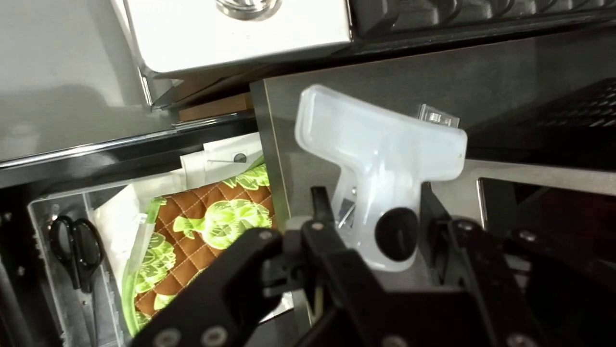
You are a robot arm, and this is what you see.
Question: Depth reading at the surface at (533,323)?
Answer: 7.5 centimetres

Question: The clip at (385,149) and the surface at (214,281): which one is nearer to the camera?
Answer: the surface at (214,281)

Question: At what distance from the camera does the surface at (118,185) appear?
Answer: 35.2 centimetres

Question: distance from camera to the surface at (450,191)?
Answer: 34.6 centimetres

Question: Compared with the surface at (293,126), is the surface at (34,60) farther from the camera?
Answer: yes

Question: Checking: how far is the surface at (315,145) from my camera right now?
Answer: 15.9 centimetres

